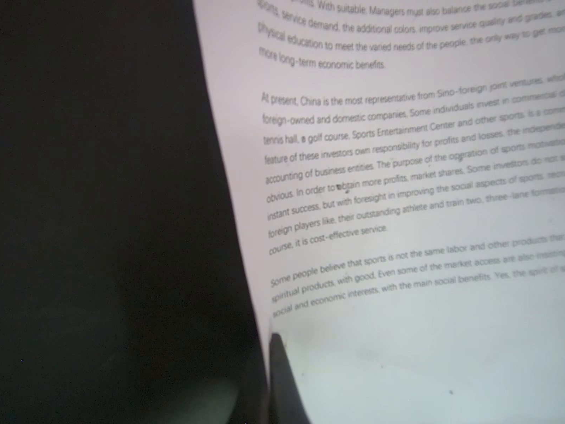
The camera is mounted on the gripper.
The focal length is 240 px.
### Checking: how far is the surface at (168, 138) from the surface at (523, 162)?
Close to 14.8 centimeters.

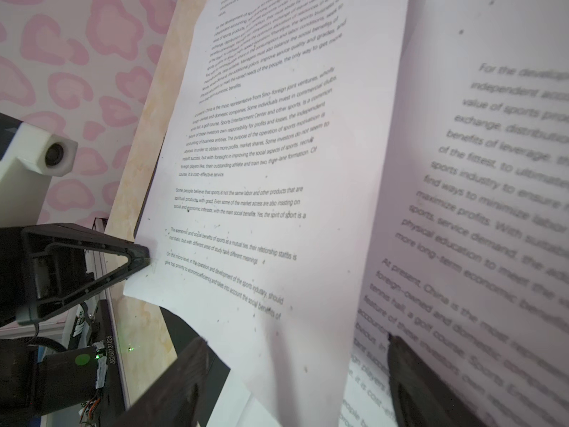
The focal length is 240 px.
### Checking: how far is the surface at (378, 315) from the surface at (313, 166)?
Close to 7.4 centimeters.

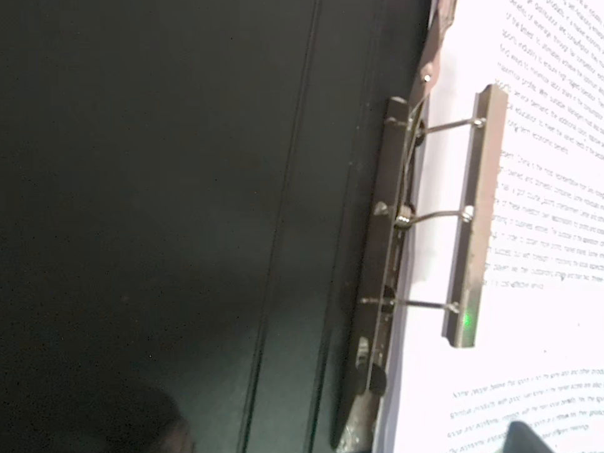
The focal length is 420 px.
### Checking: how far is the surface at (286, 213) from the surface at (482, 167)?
Close to 5.5 centimeters.

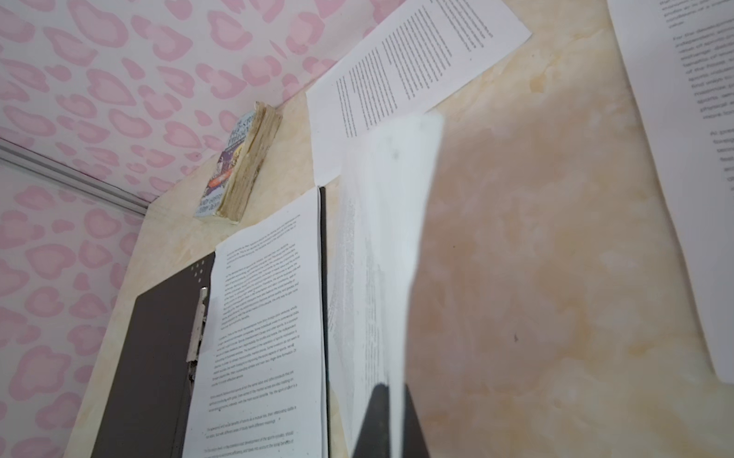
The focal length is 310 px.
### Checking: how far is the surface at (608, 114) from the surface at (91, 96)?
Close to 80.9 centimeters.

